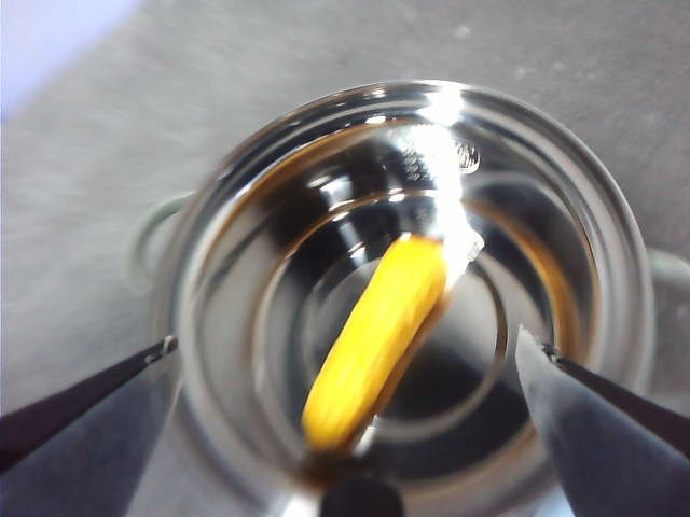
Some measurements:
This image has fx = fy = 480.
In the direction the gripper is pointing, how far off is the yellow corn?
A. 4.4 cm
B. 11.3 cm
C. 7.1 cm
B.
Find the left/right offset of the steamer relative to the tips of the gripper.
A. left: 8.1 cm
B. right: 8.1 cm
A.
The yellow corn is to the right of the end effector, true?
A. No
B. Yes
B.
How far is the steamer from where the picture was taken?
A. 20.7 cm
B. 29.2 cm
B.
